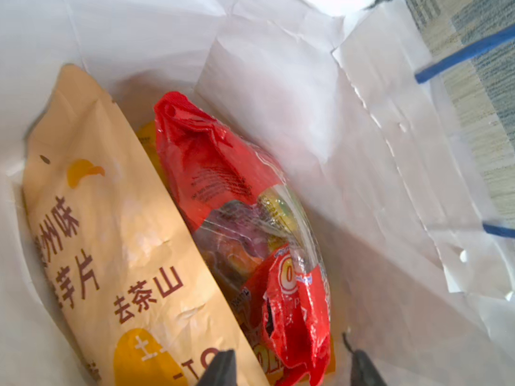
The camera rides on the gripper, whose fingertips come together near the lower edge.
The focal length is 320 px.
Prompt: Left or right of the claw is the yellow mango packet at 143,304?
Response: left

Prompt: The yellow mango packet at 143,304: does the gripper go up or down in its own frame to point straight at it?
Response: down

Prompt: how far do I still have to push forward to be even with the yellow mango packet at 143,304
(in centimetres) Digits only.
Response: 7.8

